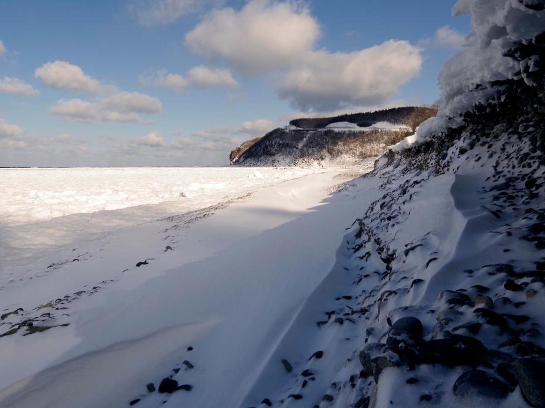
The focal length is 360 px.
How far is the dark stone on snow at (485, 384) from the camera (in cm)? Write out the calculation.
Endpoints: (452, 385), (511, 388)
Real size ≈ 22.7 cm
Size in pixels = √((511 - 452)² + (388 - 385)²) = 59 px
Depth = focal length · real size / size in pixels = 360 · 22.7 / 59 = 138.5 cm
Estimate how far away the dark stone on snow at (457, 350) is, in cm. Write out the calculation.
Endpoints: (418, 350), (487, 350)
Real size ≈ 30.2 cm
Size in pixels = 487 - 418 = 69 px
Depth = focal length · real size / size in pixels = 360 · 30.2 / 69 = 157.6 cm
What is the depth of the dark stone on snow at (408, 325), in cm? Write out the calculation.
Endpoints: (390, 326), (423, 328)
Real size ≈ 17.3 cm
Size in pixels = √((423 - 390)² + (328 - 326)²) = 33 px
Depth = focal length · real size / size in pixels = 360 · 17.3 / 33 = 188.7 cm
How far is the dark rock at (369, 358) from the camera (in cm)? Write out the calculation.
Endpoints: (381, 342), (368, 373)
Real size ≈ 17.6 cm
Size in pixels = √((381 - 368)² + (373 - 342)²) = 34 px
Depth = focal length · real size / size in pixels = 360 · 17.6 / 34 = 186.4 cm
